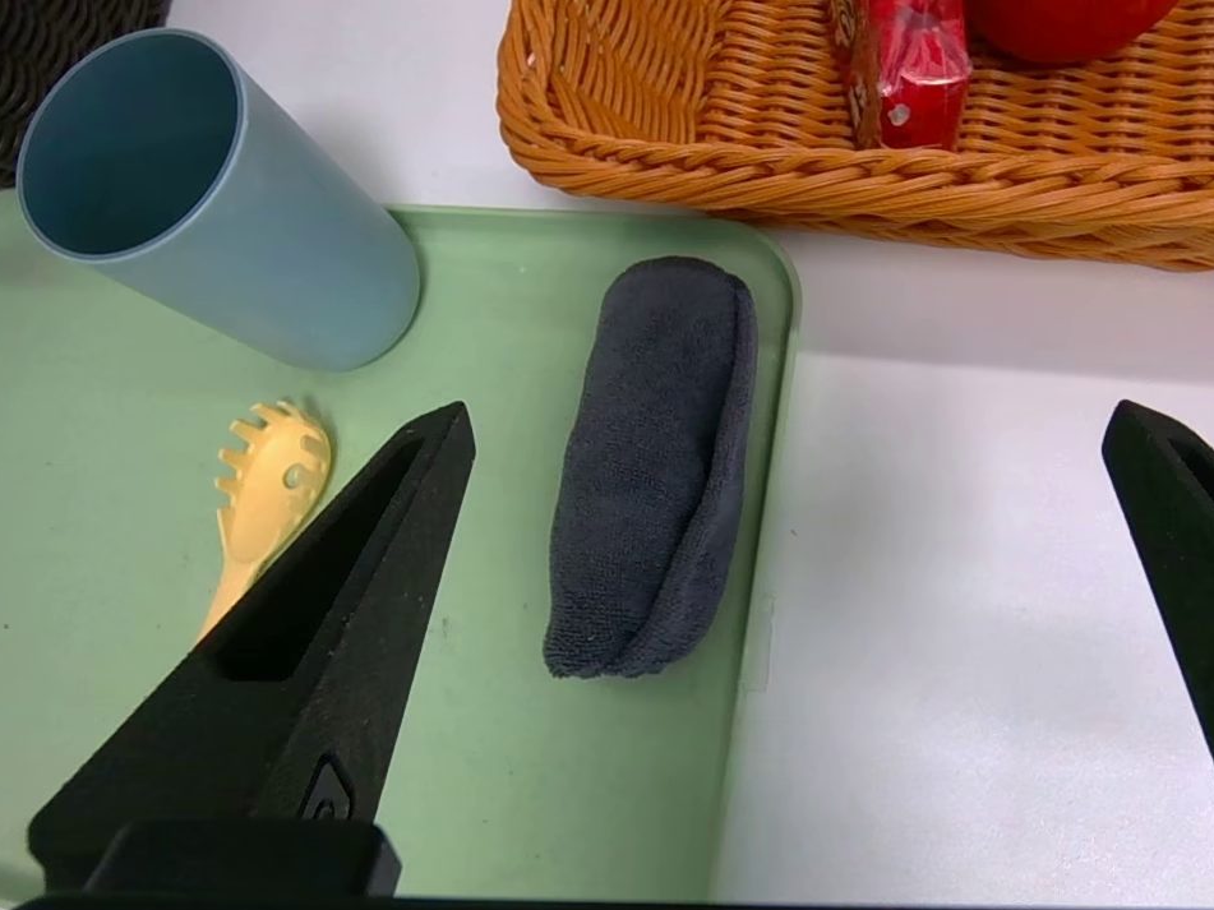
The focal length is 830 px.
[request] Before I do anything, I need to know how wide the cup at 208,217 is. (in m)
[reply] 0.066 m
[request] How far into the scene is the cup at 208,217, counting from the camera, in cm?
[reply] 21.4 cm
